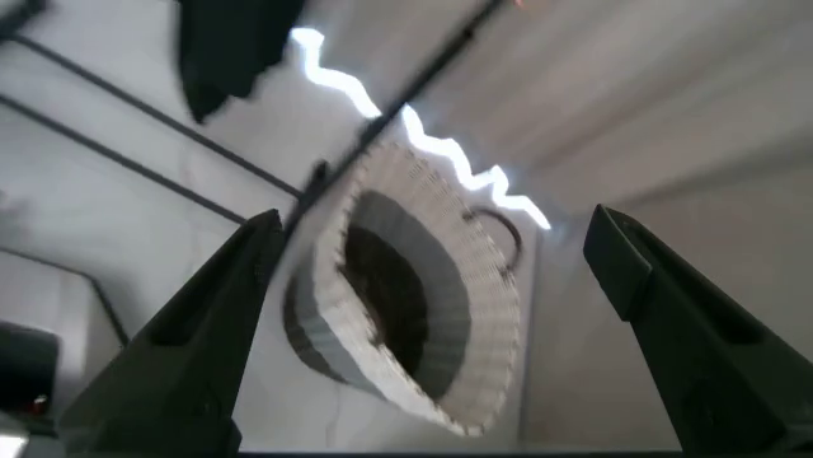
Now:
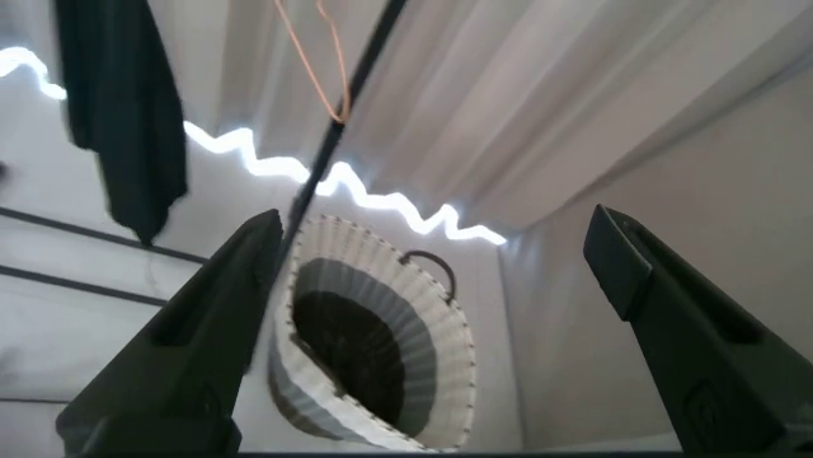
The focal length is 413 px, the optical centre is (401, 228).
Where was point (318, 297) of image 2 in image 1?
[358, 232]
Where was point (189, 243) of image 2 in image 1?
[235, 142]
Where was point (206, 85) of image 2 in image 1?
out of view
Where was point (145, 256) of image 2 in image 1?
[184, 142]
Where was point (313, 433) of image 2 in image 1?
[319, 370]
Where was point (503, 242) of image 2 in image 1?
[546, 222]
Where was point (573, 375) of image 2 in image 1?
[591, 379]
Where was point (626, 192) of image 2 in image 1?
[706, 207]
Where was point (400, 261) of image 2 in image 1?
[464, 216]
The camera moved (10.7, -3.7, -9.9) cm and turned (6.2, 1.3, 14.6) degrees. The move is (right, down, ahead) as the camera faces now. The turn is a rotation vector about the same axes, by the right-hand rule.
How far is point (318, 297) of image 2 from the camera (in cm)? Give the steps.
Match in image 1: (358, 232)
Lens distortion: small
With the camera's turn undone = (358, 232) rotated by (-6.2, -1.3, -14.6) degrees = (356, 289)
Disparity in x = 356 - 318 = 38 px
Pixels from centre = 356 - 401 = -45 px
Depth = (focal length * move right - pixels from centre * move ahead) / disparity = (413 * 10.7 - (-45) * (-9.9)) / 38 = (4419.1 - 445.5) / 38 = 3973.6 / 38 = 104.6 cm
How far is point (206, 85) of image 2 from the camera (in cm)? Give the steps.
Match in image 1: out of view, so can't triangulate
Depth by eye: about 101.6 cm
